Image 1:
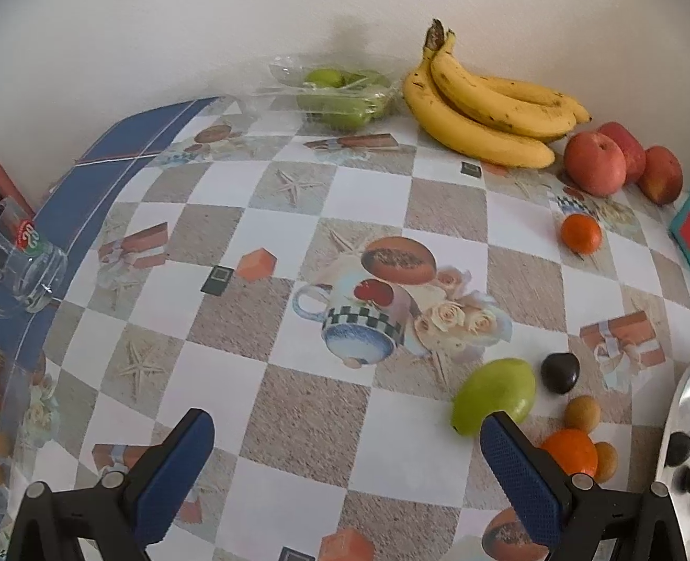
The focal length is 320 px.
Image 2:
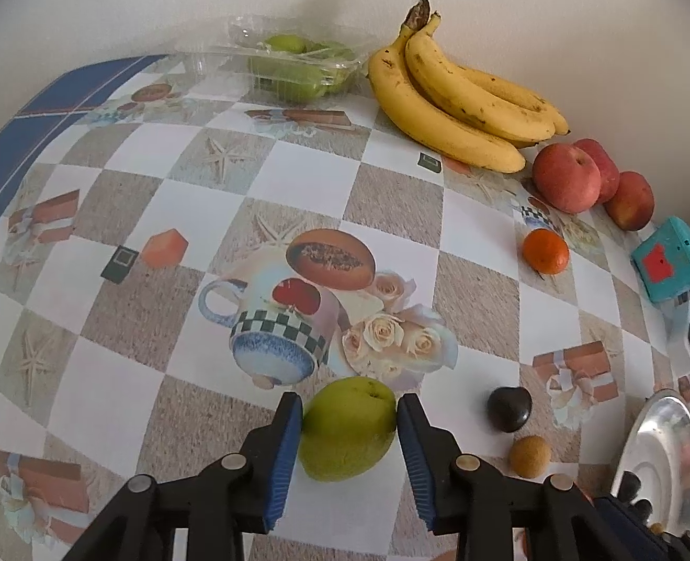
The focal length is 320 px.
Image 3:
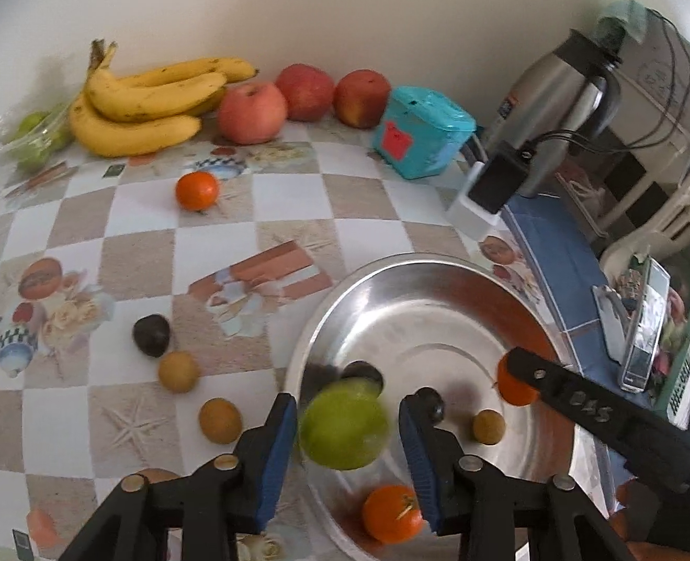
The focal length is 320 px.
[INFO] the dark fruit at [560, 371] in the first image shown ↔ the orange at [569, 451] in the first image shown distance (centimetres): 5.3
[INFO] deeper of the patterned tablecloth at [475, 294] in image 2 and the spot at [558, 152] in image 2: spot at [558, 152] in image 2
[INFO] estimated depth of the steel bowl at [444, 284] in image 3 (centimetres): 25.0
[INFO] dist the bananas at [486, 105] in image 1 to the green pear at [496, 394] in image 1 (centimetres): 25.9
